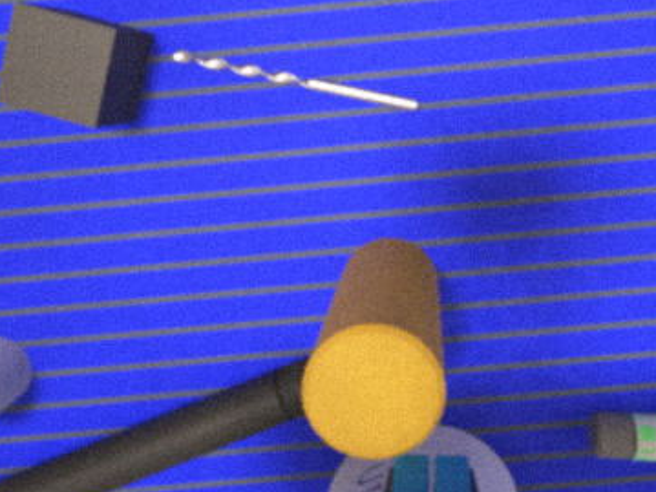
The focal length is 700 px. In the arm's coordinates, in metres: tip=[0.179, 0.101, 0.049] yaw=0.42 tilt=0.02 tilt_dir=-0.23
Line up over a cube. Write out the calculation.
Cube: at (74, 66)
Spot straight below the gripper: (428, 348)
Error right in the picture ~ -0.081 m
Error up in the picture ~ 0.077 m
Picture right, in the arm's axes = (cos(yaw), sin(yaw)) = (cos(0.42), sin(0.42)) = (0.913, 0.408)
Picture up, in the arm's axes = (-sin(yaw), cos(yaw)) = (-0.408, 0.913)
Move = error right * picture right + error up * picture up = -0.081 * (0.913, 0.408) + 0.077 * (-0.408, 0.913) = (-0.105, 0.037) m
New position = tip + move = (0.179, 0.101) + (-0.105, 0.037) = (0.074, 0.138) m
Distance to move = sqrt((-0.105)**2 + 0.037**2) = 0.111 m
Lined up to begin with (within 0.02 m)? 0.111 >= 0.02, so no
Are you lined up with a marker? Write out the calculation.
Marker: at (114, 461)
Spot straight below the gripper: (428, 348)
Error right in the picture ~ -0.082 m
Error up in the picture ~ -0.026 m
Picture right, in the arm's axes = (cos(yaw), sin(yaw)) = (cos(0.42), sin(0.42)) = (0.913, 0.408)
Picture up, in the arm's axes = (-sin(yaw), cos(yaw)) = (-0.408, 0.913)
Move = error right * picture right + error up * picture up = -0.082 * (0.913, 0.408) + (-0.026) * (-0.408, 0.913) = (-0.064, -0.057) m
New position = tip + move = (0.179, 0.101) + (-0.064, -0.057) = (0.115, 0.044) m
Distance to move = sqrt((-0.064)**2 + (-0.057)**2) = 0.086 m
Lined up (within 0.02 m)? 0.086 >= 0.02, so no
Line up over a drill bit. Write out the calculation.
Drill bit: at (306, 83)
Spot straight below the gripper: (428, 348)
Error right in the picture ~ -0.032 m
Error up in the picture ~ 0.072 m
Picture right, in the arm's axes = (cos(yaw), sin(yaw)) = (cos(0.42), sin(0.42)) = (0.913, 0.408)
Picture up, in the arm's axes = (-sin(yaw), cos(yaw)) = (-0.408, 0.913)
Move = error right * picture right + error up * picture up = -0.032 * (0.913, 0.408) + 0.072 * (-0.408, 0.913) = (-0.059, 0.053) m
New position = tip + move = (0.179, 0.101) + (-0.059, 0.053) = (0.120, 0.154) m
Distance to move = sqrt((-0.059)**2 + 0.053**2) = 0.079 m
Lined up to begin with (within 0.02 m)? 0.079 >= 0.02, so no
